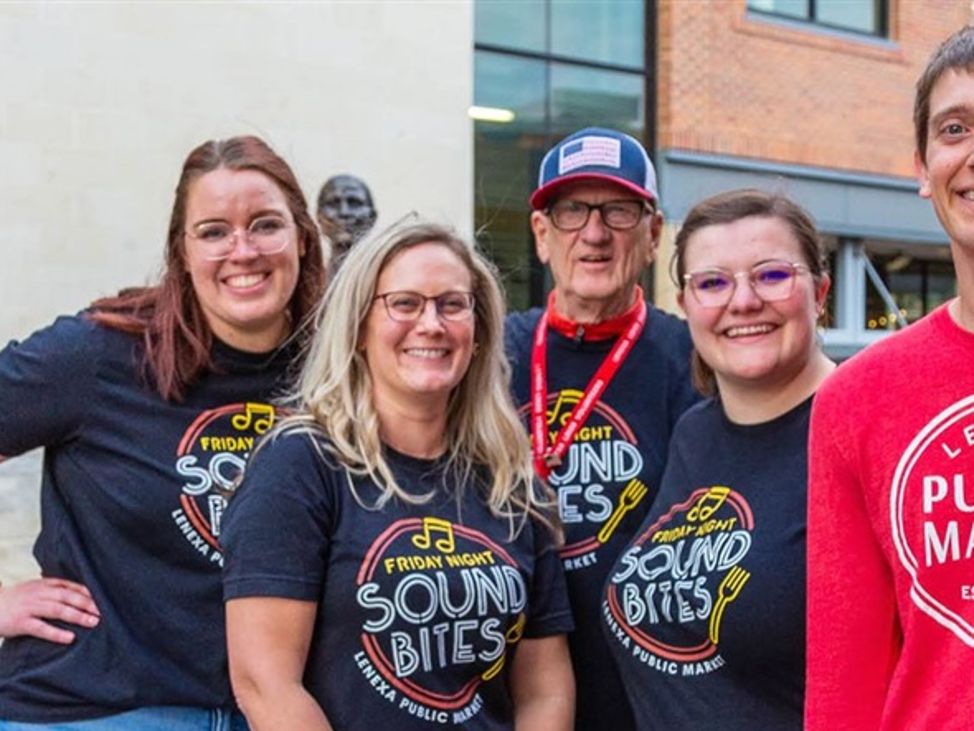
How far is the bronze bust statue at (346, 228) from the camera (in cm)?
604.7
